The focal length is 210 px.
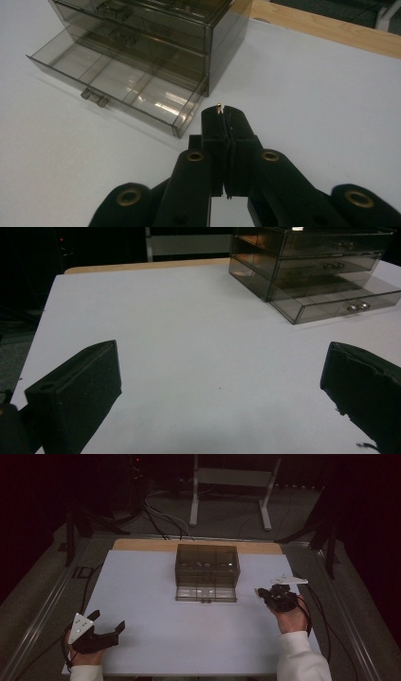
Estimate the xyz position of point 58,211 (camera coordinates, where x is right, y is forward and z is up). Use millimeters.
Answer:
(-136, 196, -94)

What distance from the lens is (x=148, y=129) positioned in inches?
9.52

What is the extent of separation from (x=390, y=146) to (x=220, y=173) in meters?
0.25

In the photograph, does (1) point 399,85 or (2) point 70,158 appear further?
(1) point 399,85

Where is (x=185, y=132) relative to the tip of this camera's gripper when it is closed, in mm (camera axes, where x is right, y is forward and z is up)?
(-25, 128, -15)

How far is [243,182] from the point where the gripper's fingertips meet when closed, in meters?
0.04

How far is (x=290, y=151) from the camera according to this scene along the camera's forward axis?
226mm

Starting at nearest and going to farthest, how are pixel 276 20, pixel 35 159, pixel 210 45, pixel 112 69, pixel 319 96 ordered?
1. pixel 210 45
2. pixel 35 159
3. pixel 319 96
4. pixel 112 69
5. pixel 276 20

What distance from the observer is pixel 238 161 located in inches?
3.11

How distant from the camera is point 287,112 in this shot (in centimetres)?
25.3

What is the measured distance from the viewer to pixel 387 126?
0.24 metres

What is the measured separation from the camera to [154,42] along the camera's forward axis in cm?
23.2

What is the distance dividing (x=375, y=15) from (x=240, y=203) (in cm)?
175.5

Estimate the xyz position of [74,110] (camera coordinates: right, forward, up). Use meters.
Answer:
(-0.157, 0.256, 0.004)

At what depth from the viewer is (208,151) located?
3.13 inches

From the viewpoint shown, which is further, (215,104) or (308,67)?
(308,67)

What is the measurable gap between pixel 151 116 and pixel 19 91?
0.651ft

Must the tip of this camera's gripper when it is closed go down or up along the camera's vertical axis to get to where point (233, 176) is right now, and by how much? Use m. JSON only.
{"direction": "down", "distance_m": 0.018}

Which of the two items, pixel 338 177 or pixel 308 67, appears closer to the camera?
pixel 338 177

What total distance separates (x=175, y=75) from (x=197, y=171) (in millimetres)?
212

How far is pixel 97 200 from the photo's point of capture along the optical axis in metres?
0.20

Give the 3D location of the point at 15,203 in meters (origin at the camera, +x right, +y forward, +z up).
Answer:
(-0.180, 0.200, -0.088)

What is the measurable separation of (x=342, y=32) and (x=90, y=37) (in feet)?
1.36

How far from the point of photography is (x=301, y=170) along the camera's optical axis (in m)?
0.21

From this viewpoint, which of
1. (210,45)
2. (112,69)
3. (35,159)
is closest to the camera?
(210,45)

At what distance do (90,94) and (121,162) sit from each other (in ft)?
0.31

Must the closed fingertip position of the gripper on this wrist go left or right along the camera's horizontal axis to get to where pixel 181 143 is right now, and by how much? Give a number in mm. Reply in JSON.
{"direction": "left", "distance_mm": 29}
